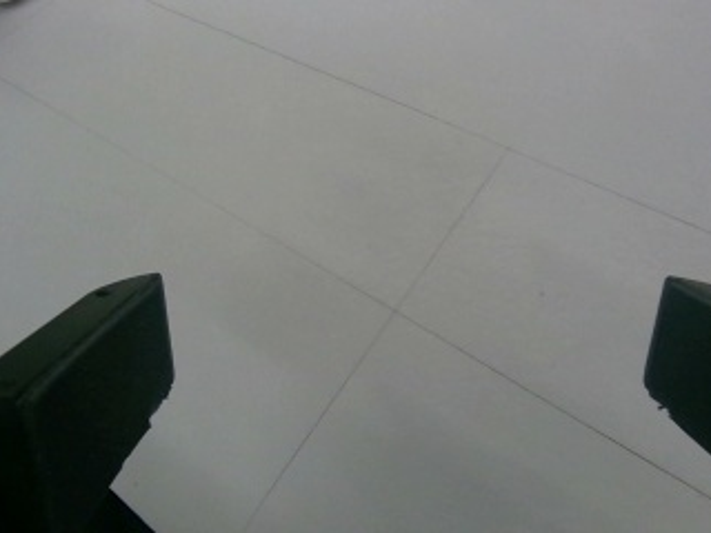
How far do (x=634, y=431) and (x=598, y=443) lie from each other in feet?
0.040

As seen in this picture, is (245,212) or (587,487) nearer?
(587,487)

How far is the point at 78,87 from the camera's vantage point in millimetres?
270

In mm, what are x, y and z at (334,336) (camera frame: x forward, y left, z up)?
(186, 8, -27)

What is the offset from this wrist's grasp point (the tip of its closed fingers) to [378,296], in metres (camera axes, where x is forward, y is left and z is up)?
(0.078, 0.001, -0.005)

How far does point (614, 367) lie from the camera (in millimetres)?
167

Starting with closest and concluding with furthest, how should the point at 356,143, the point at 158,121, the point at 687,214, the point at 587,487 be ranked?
1. the point at 587,487
2. the point at 687,214
3. the point at 356,143
4. the point at 158,121

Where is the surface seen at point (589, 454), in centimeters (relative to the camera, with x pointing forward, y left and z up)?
(15.5, -7.6, -6.1)

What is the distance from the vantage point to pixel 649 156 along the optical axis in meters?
0.203

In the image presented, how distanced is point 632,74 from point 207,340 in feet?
0.743

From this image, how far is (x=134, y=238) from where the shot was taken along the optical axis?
219 mm

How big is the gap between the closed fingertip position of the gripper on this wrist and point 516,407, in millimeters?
81

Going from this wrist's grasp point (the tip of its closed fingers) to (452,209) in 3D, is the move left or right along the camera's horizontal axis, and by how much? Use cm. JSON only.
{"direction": "right", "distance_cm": 3.1}

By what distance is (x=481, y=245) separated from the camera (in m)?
0.195

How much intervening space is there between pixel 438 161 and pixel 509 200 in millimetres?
37

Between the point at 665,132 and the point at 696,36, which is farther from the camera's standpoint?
the point at 696,36

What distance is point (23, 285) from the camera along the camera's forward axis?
0.705 ft

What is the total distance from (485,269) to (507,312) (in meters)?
0.019

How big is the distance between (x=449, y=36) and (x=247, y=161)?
12.5 centimetres

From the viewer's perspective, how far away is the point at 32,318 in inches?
8.12

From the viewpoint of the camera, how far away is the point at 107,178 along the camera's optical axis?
0.777 ft

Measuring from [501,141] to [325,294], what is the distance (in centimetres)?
10.6

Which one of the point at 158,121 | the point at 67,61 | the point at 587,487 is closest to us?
the point at 587,487

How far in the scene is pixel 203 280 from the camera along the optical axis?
0.671 feet

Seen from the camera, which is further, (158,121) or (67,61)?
(67,61)

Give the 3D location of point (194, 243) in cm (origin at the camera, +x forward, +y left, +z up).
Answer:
(21.3, 7.1, 1.0)

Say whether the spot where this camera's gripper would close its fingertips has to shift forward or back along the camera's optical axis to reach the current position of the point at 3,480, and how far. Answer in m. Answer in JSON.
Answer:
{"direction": "back", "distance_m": 0.055}
